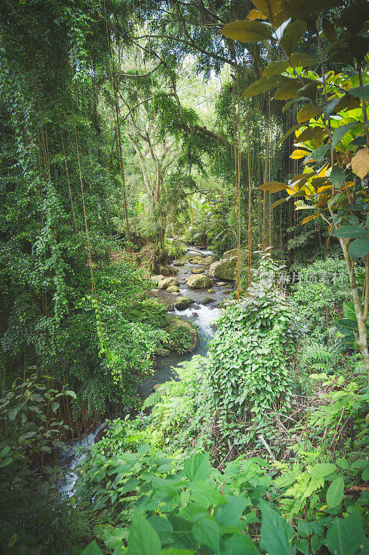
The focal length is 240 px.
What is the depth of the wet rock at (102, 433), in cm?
355.7
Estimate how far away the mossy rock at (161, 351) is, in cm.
553.9
